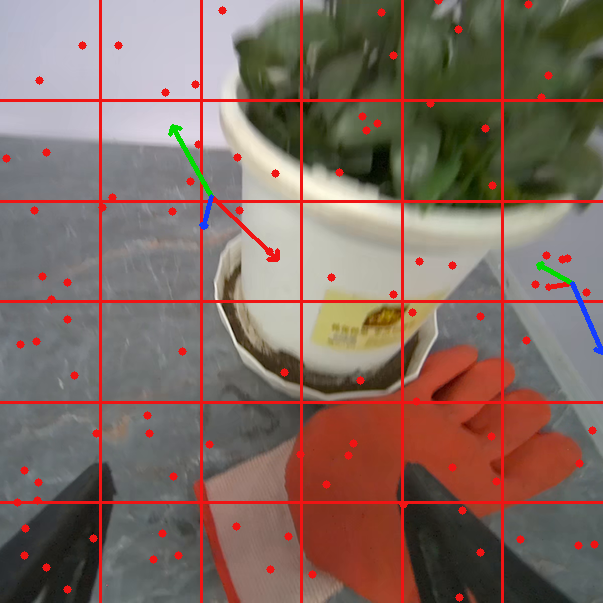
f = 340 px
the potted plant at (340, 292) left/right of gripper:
Right
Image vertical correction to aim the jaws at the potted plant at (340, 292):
Up
